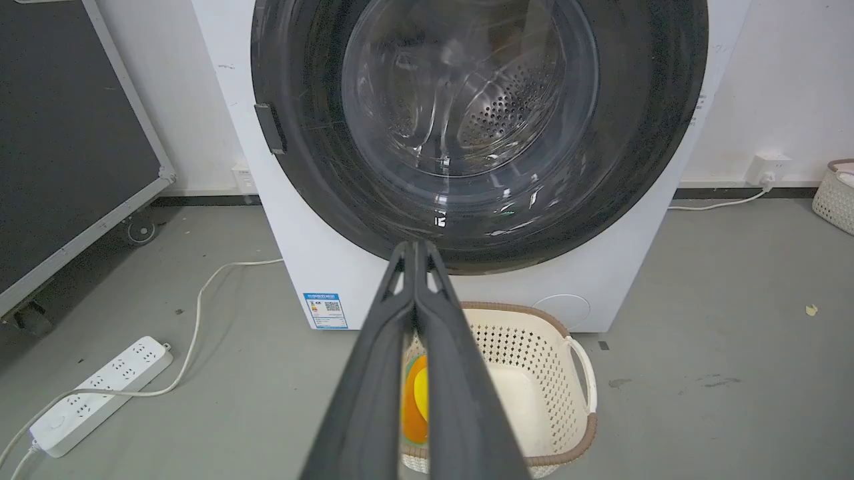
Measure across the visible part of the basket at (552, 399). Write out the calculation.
Physical span ≈ 23.0 cm
Edge pixels: (514, 305), (576, 458)
Span in pixels = √((576 - 514)² + (458 - 305)²) = 165 px
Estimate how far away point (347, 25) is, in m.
0.357
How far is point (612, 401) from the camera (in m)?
0.563
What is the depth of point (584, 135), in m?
0.402
